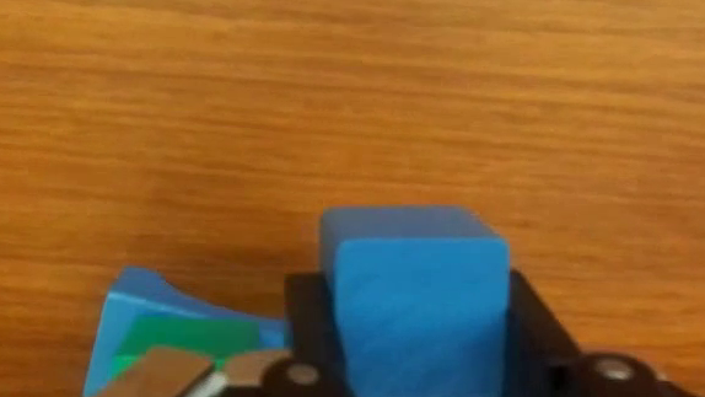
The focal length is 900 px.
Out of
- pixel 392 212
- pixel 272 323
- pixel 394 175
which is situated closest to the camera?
pixel 392 212

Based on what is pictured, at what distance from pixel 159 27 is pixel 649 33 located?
0.124m

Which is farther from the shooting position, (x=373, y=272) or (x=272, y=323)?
(x=272, y=323)

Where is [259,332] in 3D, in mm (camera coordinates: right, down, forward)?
(-22, 31, 208)

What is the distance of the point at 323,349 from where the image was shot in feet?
0.437

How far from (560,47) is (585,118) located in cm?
1.9

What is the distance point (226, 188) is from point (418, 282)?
0.090 metres

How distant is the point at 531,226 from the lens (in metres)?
0.242

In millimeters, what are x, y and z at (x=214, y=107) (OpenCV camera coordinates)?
(-36, -24, 234)

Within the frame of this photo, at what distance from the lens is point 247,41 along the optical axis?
23.2 centimetres

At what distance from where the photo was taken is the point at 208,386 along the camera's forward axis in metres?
0.120

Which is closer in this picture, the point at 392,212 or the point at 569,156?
the point at 392,212

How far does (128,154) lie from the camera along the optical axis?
0.767ft

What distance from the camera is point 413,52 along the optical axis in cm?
23.5

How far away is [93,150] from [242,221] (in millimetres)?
43

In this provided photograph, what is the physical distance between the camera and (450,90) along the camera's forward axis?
237mm

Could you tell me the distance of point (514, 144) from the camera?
239 mm

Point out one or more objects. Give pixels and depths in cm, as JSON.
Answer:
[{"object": "blue block", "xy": [423, 325], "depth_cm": 16.1}]
